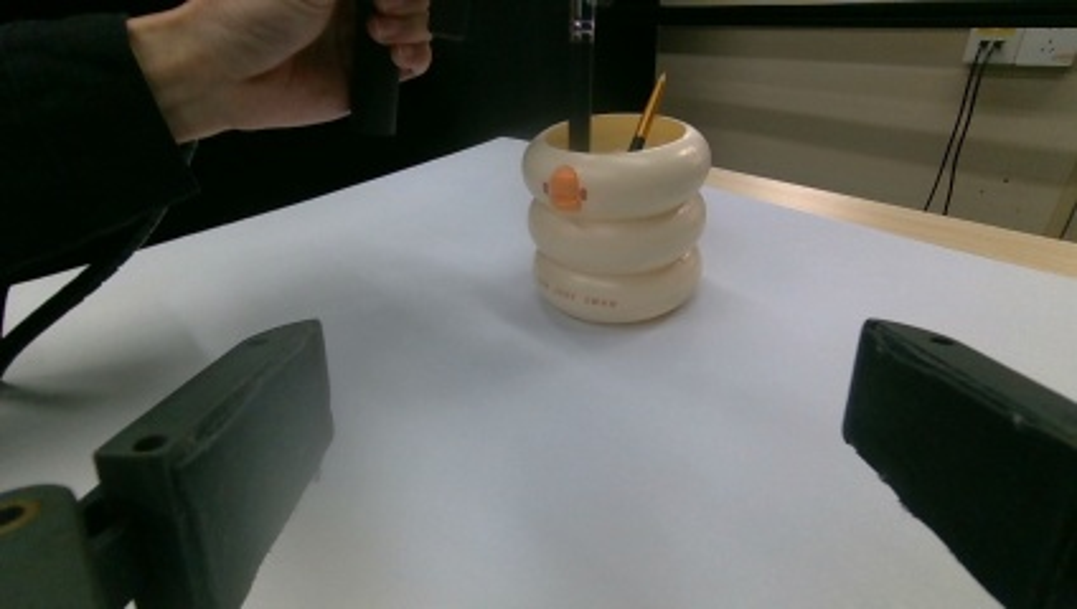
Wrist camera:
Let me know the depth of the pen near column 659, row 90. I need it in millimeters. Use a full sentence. The pen near column 659, row 90 lies at roughly 325 millimetres from the camera.
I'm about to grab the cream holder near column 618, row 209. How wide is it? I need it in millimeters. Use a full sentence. Edge to edge, the cream holder near column 618, row 209 spans 96 millimetres.
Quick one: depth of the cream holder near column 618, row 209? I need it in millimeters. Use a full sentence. Relative to the camera, the cream holder near column 618, row 209 sits at a depth of 274 millimetres.
